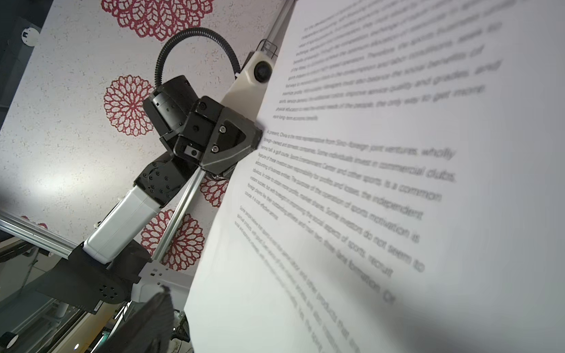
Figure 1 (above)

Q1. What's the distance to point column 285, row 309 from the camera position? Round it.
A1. I'd estimate 0.11 meters.

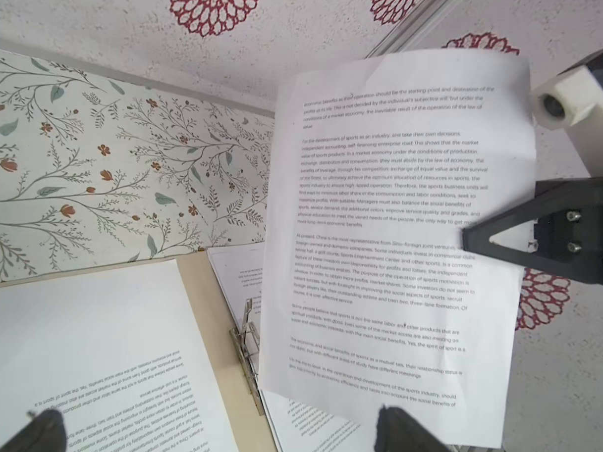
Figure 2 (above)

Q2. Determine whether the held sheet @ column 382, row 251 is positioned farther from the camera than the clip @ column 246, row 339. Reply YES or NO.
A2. NO

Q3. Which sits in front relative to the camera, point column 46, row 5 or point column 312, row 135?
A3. Point column 312, row 135 is closest.

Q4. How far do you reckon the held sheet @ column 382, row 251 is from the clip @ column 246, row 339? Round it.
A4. Roughly 0.21 meters.

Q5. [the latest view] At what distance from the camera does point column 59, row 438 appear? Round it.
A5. I'd estimate 0.08 meters.

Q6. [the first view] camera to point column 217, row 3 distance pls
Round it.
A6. Its depth is about 0.68 meters.

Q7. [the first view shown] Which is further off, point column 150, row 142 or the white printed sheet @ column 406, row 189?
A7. Point column 150, row 142, it's more distant.

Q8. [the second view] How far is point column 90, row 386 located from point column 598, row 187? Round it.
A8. Looks like 0.41 meters.

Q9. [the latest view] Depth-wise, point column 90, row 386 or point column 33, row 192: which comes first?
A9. Point column 90, row 386 is the nearer one.

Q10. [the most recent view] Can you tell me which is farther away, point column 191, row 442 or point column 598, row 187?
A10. It's point column 191, row 442.

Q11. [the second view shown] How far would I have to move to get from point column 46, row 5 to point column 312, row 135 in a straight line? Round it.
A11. I'd say 0.41 meters.

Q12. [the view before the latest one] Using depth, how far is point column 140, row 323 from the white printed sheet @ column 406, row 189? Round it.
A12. Roughly 0.10 meters.

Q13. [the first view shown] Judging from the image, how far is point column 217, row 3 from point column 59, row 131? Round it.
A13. My estimate is 0.59 meters.

